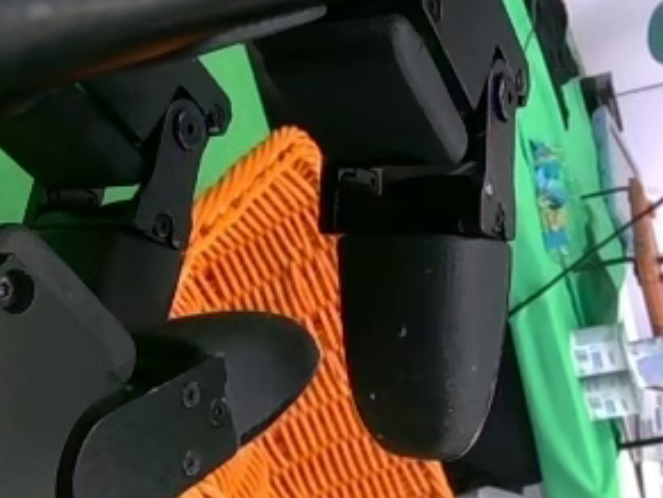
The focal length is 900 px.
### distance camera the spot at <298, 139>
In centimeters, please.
Somewhere near 39.6 cm.

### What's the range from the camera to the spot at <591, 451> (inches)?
Around 37.4 in.

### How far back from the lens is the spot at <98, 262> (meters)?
0.132 m, roughly.

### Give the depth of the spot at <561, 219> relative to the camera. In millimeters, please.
It's 990 mm away.

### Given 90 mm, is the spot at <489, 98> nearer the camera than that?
No

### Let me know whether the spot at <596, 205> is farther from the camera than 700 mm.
Yes

